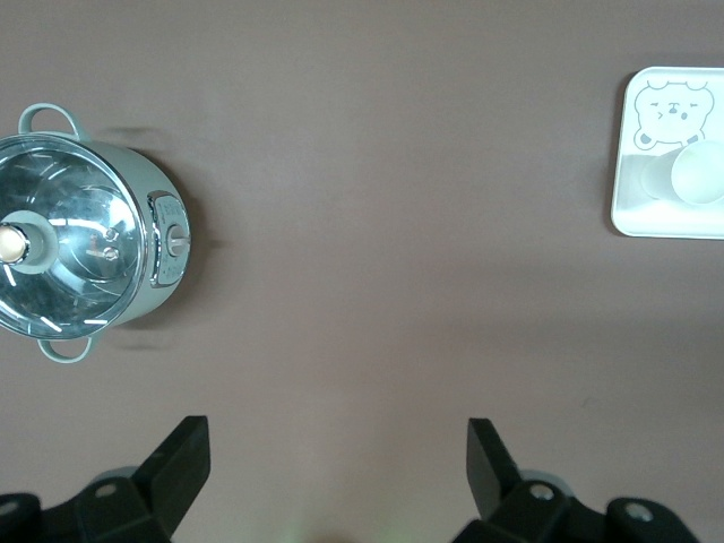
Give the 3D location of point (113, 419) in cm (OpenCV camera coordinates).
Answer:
(-40.0, 22.7, 69.0)

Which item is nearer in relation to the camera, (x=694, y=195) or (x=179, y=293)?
(x=694, y=195)

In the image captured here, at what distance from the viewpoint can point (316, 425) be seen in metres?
0.677

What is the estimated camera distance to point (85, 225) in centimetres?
57.2

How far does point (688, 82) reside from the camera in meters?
0.575

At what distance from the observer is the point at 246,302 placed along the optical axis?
0.651m

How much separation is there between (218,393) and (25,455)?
34.4 centimetres

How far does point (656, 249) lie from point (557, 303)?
156 mm

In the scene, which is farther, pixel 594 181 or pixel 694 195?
pixel 594 181

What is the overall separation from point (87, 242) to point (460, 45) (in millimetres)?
560

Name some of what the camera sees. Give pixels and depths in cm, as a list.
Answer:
- tray (645, 216): 60.1 cm

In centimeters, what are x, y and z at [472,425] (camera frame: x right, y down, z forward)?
(3.5, 4.9, 14.3)

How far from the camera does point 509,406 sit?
659 millimetres

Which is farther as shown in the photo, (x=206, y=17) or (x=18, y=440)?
(x=18, y=440)

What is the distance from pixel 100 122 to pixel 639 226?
0.773m

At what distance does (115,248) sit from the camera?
0.571 metres

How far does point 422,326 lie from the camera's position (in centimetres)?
64.5

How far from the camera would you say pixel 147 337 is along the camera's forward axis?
2.186 feet
